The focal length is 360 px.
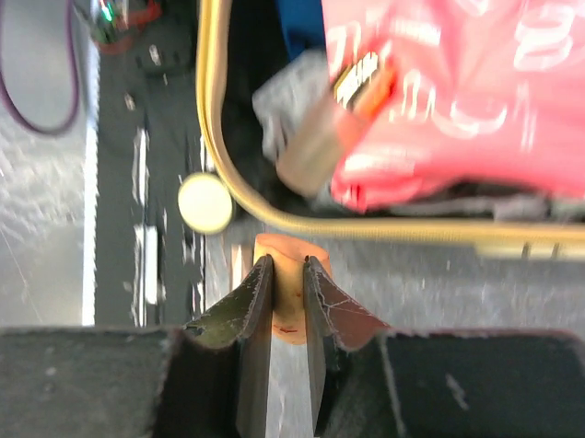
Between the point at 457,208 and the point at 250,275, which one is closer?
the point at 250,275

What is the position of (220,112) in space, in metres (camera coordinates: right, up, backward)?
(-0.047, 0.070, -0.236)

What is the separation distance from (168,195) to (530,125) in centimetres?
29.6

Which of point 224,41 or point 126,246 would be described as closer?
point 224,41

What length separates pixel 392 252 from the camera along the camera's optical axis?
0.313 metres

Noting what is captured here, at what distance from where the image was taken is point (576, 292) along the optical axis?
28.7 centimetres

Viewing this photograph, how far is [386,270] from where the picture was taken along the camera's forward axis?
313 mm

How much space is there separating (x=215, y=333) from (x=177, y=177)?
300 mm

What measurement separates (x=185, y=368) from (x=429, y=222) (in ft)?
0.625

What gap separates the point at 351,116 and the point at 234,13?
11.4 centimetres

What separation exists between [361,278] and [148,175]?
0.743ft

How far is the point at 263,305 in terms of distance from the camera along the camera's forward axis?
0.093 meters

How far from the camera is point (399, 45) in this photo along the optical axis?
0.216 m

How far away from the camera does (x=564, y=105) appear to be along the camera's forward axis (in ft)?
0.574

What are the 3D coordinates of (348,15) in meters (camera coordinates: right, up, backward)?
(0.035, 0.127, -0.223)

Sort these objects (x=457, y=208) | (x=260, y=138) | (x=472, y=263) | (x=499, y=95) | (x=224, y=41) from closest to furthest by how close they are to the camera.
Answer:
(x=499, y=95) < (x=457, y=208) < (x=224, y=41) < (x=260, y=138) < (x=472, y=263)

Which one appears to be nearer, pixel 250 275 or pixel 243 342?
pixel 243 342

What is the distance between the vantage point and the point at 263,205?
0.719ft

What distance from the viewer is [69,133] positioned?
0.371 meters

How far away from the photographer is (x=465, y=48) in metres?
0.212

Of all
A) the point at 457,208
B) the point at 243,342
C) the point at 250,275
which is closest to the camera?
the point at 243,342

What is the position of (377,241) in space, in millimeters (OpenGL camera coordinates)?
(74, -20, -316)

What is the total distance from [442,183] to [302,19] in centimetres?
14.2
